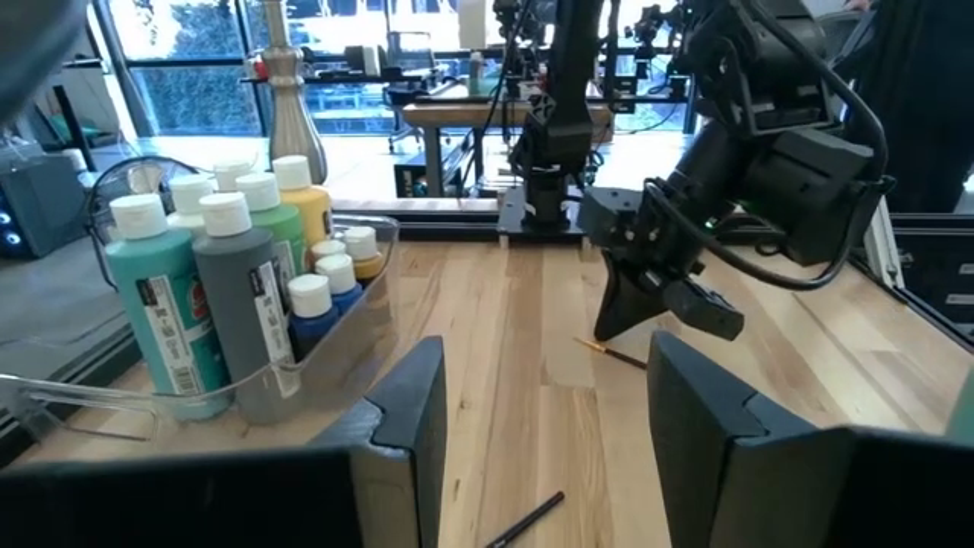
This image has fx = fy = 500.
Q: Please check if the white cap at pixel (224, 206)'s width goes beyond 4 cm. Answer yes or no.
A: No.
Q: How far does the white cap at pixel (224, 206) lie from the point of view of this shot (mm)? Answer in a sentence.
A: The z-distance from the camera to the white cap at pixel (224, 206) is 306 mm.
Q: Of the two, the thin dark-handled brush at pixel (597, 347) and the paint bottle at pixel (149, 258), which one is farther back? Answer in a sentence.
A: Measured from the camera, the farther of the thin dark-handled brush at pixel (597, 347) and the paint bottle at pixel (149, 258) is the thin dark-handled brush.
